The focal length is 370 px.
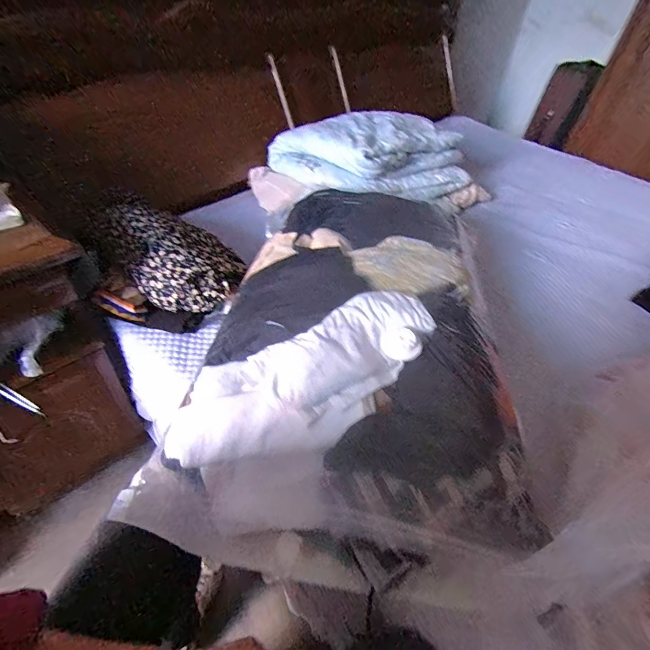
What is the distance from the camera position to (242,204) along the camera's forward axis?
3.450ft

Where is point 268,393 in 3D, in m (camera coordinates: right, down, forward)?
(-0.071, 0.086, 0.464)

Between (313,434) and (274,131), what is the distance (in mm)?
980

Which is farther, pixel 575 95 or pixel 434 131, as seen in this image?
pixel 575 95

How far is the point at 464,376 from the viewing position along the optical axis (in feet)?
1.527

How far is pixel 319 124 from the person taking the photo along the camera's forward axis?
0.984 meters

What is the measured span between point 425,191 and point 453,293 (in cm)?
56.7

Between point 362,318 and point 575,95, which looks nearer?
point 362,318

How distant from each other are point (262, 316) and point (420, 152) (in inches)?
29.03

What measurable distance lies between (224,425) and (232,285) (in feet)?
1.108

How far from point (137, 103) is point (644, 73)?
2114mm

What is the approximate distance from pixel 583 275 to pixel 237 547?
1042 mm

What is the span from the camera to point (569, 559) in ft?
1.119

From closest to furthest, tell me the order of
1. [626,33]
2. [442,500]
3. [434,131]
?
[442,500] < [434,131] < [626,33]

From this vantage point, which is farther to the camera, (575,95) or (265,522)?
(575,95)

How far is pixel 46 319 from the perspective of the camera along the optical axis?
2.030 ft

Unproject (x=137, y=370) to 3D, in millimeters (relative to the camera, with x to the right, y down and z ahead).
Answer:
(-413, 99, 808)

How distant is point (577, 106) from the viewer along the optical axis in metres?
1.960

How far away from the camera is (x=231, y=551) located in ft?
1.502

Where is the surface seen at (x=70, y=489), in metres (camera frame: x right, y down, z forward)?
(-0.626, 0.404, 0.903)

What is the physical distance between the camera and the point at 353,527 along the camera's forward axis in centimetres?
43.6

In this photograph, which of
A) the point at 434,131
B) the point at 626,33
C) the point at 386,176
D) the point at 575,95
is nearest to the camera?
the point at 386,176

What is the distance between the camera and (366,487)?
435 mm
